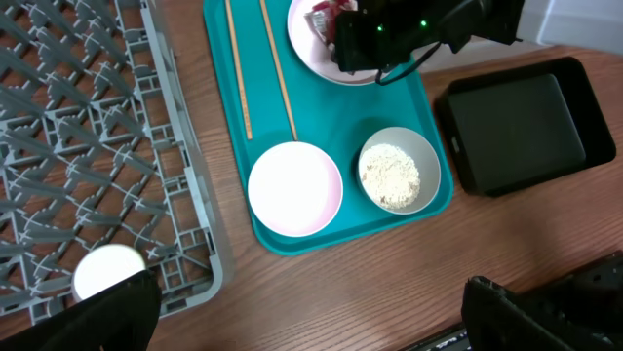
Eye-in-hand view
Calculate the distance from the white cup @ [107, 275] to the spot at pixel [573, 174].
69.3 centimeters
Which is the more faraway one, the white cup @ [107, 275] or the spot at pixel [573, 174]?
The spot at pixel [573, 174]
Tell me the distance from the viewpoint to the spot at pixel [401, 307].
44.7 centimeters
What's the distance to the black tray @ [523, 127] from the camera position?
53.1 centimeters
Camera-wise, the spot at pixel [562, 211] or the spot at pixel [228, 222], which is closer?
The spot at pixel [228, 222]
